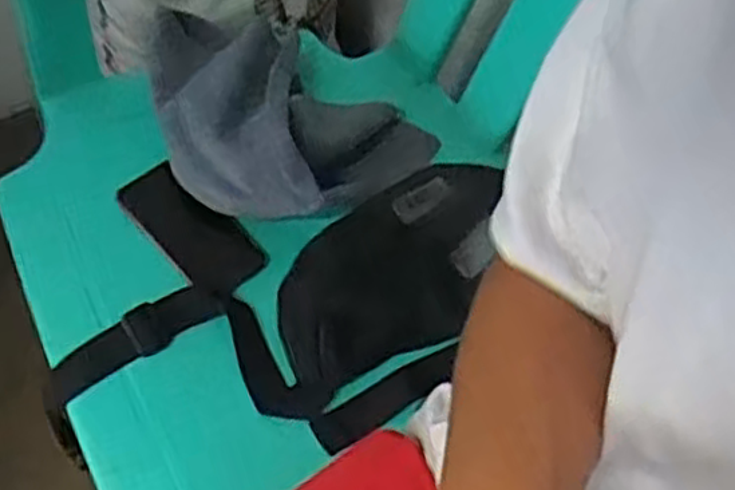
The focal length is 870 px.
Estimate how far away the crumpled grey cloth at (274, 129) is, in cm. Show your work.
Opposite edges: (162, 136), (434, 136)
Physical size ≈ 24.1 cm
Size in the image = 434 − 162 = 272 px
Depth = focal length × physical size / size in the image = 870 × 24.1 / 272 = 77.1 cm
